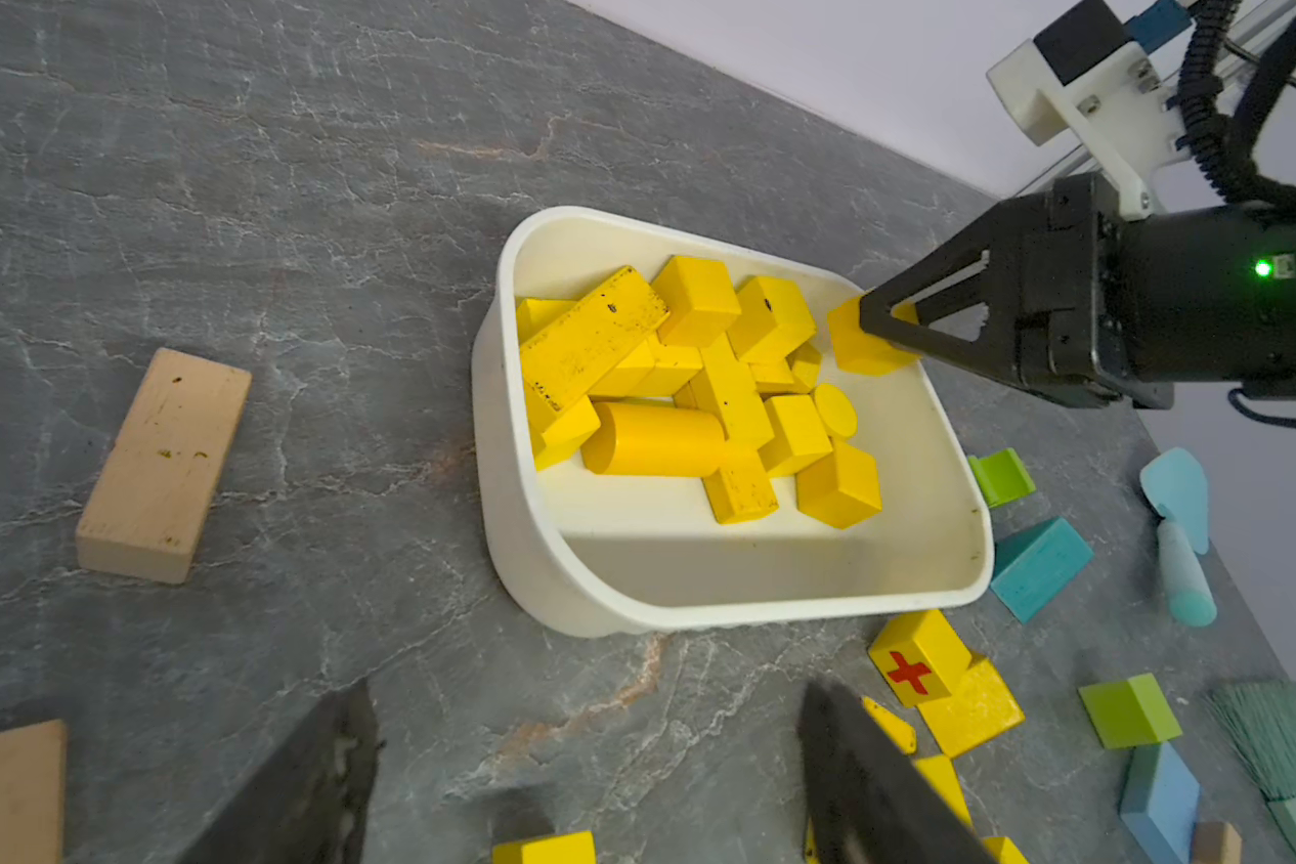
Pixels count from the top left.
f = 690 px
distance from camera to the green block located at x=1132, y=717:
37.6 centimeters
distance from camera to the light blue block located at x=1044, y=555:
40.7 centimeters
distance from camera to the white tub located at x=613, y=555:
29.5 centimeters
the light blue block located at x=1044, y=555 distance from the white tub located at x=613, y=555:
28.6 centimeters
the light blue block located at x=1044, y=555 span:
6.0 centimeters
